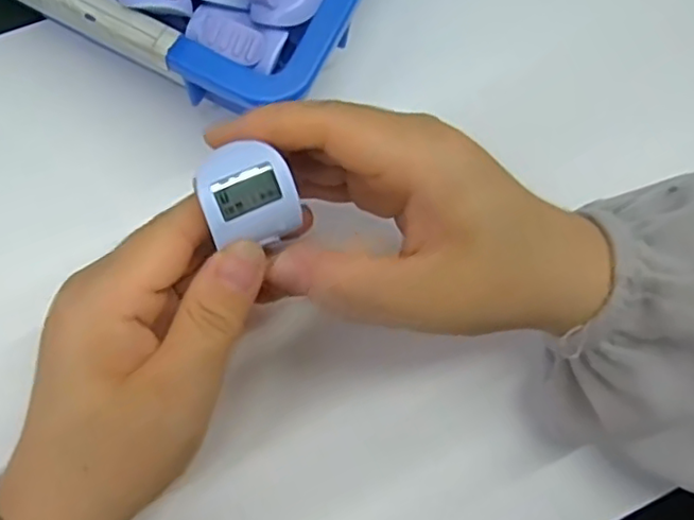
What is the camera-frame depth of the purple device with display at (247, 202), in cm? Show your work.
Opposite edges: (228, 143), (266, 246)
Physical size across the line of sight ~ 3.6 cm
Size in pixels = sqrt((266 - 228)**2 + (246 - 143)**2) = 110 px
Focal length ~ 660 px
Depth = focal length * physical size / size in pixels = 660 * 3.6 / 110 = 21.6 cm
